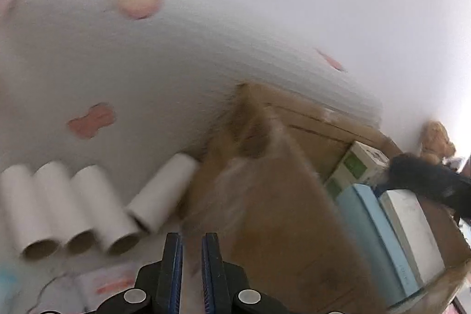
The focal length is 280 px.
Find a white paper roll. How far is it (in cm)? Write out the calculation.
Position in the image: (154, 204)
Edges: (151, 178), (178, 201)
Size in pixels = √((178 − 151)² + (201 − 178)²) = 35 px
Real size ≈ 4.2 cm
Depth = focal length × real size / size in pixels = 280 × 4.2 / 35 = 33.6 cm
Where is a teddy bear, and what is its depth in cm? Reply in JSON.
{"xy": [438, 146], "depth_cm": 61.1}
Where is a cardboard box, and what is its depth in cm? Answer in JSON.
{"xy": [256, 192], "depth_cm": 21.7}
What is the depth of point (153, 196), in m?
0.320
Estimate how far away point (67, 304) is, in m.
0.231
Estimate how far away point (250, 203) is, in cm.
22.3
